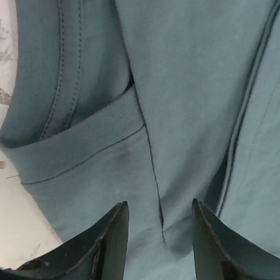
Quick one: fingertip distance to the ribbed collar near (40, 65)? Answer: Approximately 8.8 centimeters.
